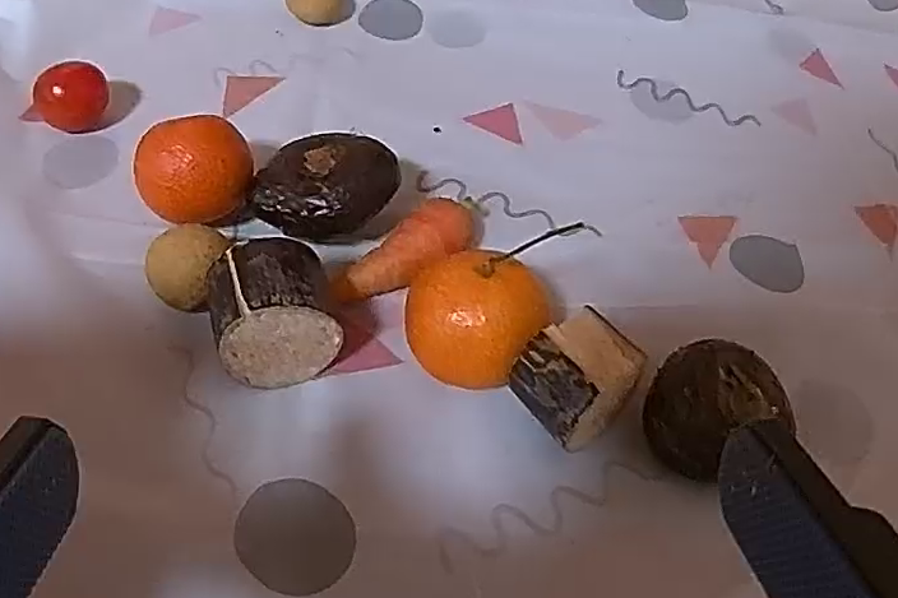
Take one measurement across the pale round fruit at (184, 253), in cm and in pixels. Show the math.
Real size ≈ 2.5 cm
Edge pixels: (164, 302), (196, 226)
Size in pixels = √((196 − 164)² + (302 − 226)²) = 82 px
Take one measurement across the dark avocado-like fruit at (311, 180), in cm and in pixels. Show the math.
Real size ≈ 4.2 cm
Edge pixels: (265, 165), (387, 205)
Size in pixels = √((387 − 265)² + (205 − 165)²) = 128 px
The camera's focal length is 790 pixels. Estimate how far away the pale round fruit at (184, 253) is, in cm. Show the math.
Depth = focal length × real size ÷ size in pixels = 790 × 2.5 ÷ 82 = 24.1 cm
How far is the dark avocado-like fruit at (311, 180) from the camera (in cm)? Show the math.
Depth = focal length × real size ÷ size in pixels = 790 × 4.2 ÷ 128 = 25.9 cm
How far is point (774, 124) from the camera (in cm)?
31.8
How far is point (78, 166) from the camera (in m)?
0.272
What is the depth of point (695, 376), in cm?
19.6
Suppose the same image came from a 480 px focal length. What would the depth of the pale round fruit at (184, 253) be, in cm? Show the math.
Depth = focal length × real size ÷ size in pixels = 480 × 2.5 ÷ 82 = 14.6 cm
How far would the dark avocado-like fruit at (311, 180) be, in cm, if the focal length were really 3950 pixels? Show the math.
Depth = focal length × real size ÷ size in pixels = 3950 × 4.2 ÷ 128 = 129.6 cm
